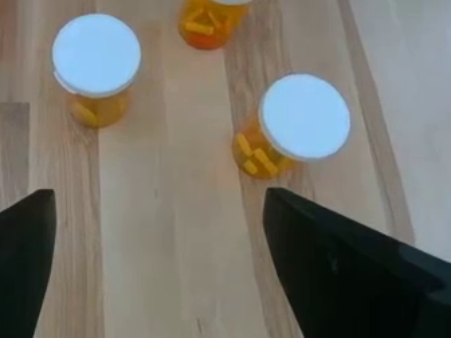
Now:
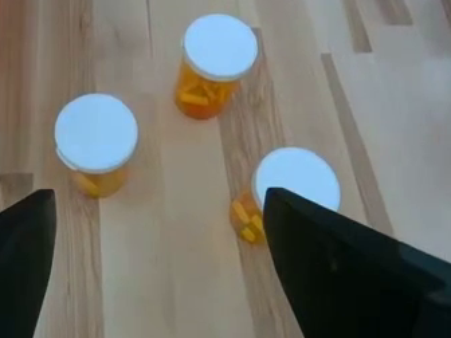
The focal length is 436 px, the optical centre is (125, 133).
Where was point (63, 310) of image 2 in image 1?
[61, 239]
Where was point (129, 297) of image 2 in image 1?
[128, 227]
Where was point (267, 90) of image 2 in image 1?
[276, 21]
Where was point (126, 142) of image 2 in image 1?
[128, 65]
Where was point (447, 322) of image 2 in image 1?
on the gripper
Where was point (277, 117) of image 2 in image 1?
[285, 49]
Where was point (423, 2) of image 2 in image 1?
out of view
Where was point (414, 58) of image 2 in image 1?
out of view
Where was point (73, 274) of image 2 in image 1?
[71, 204]
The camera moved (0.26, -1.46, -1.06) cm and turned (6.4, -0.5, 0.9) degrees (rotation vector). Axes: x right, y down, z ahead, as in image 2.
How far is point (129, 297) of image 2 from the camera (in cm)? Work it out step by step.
Match in image 1: (128, 227)
Lens distortion: small
Without the rotation = (128, 227) rotated by (-6.4, 0.5, -0.9) degrees = (134, 279)
Shift in y = 279 - 297 = -18 px
Pixels from centre = 279 - 133 = 146 px
Depth = (focal length * move down - pixels from centre * move ahead) / shift = (436 * (-1.46) - 146 * (-1.06)) / (-18) = (-636.56 - (-154.76)) / (-18) = -481.8 / (-18) = 26.8 cm
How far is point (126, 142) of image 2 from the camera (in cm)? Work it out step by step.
Match in image 1: (128, 65)
Lens distortion: small
Without the rotation = (128, 65) rotated by (-6.4, 0.5, -0.9) degrees = (131, 114)
Shift in y = 114 - 142 = -28 px
Pixels from centre = 114 - 133 = -19 px
Depth = (focal length * move down - pixels from centre * move ahead) / shift = (436 * (-1.46) - (-19) * (-1.06)) / (-28) = (-636.56 - 20.14) / (-28) = -656.7 / (-28) = 23.5 cm
